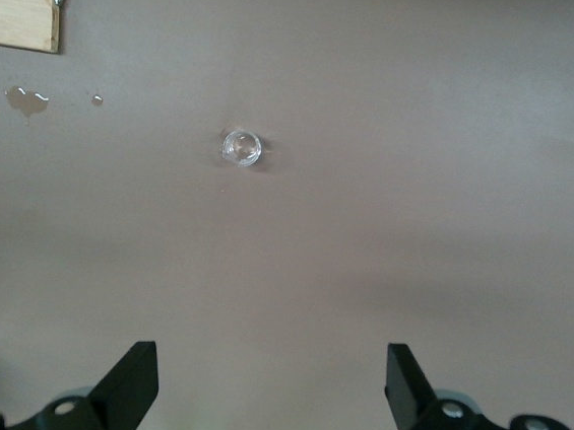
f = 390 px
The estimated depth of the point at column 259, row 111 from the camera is 564mm.
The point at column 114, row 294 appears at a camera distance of 630mm.
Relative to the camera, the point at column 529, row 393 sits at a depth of 664mm.
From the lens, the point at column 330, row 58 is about 547mm away.
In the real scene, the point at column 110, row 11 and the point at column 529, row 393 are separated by 895mm, point to point.
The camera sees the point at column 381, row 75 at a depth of 551mm.
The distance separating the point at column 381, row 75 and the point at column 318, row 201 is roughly 202mm.
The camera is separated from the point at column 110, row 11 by 538mm.
